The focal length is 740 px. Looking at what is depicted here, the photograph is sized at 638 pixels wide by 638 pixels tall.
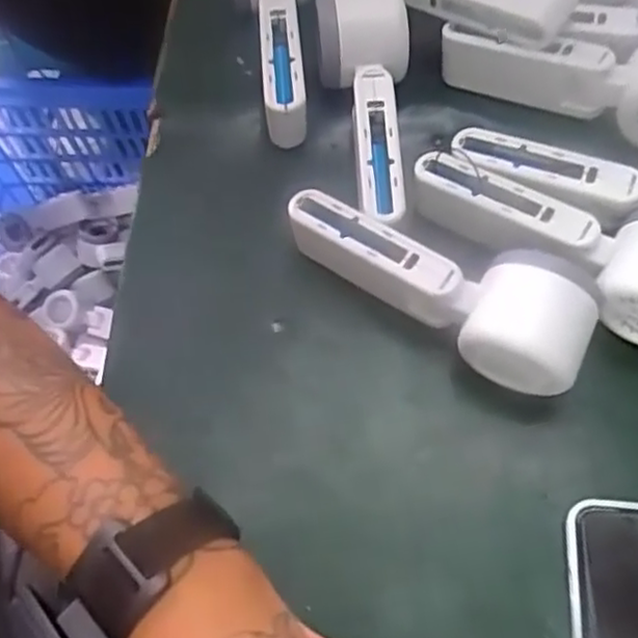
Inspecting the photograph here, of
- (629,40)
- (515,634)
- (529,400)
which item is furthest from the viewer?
(629,40)

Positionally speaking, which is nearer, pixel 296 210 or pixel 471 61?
pixel 296 210

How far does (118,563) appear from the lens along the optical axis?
0.938ft

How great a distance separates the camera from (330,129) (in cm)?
45.1

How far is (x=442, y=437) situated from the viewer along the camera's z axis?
381 millimetres

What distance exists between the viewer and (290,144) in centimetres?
45.0

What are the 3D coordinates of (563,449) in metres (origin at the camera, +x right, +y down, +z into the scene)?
(0.120, 0.063, 0.372)

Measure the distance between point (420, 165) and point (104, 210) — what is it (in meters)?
0.71

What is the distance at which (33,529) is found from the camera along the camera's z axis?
30.5 cm

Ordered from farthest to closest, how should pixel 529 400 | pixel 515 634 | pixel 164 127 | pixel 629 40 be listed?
pixel 164 127 → pixel 629 40 → pixel 529 400 → pixel 515 634

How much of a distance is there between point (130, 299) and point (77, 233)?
0.62m

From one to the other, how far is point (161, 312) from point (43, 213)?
2.212 ft

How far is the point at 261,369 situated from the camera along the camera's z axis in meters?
0.41

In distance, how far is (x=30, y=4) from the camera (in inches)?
45.46

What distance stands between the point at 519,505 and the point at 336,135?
0.23 m

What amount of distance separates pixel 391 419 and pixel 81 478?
0.514 ft

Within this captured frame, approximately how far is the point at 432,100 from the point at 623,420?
0.735 feet

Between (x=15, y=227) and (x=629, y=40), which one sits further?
(x=15, y=227)

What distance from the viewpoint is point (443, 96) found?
0.47 m

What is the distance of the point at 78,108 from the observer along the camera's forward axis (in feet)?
2.90

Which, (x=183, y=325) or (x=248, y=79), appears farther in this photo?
(x=248, y=79)

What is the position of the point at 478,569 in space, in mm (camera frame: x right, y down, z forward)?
(73, 115, 354)

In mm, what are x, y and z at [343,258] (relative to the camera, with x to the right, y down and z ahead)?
(13, -33, 402)
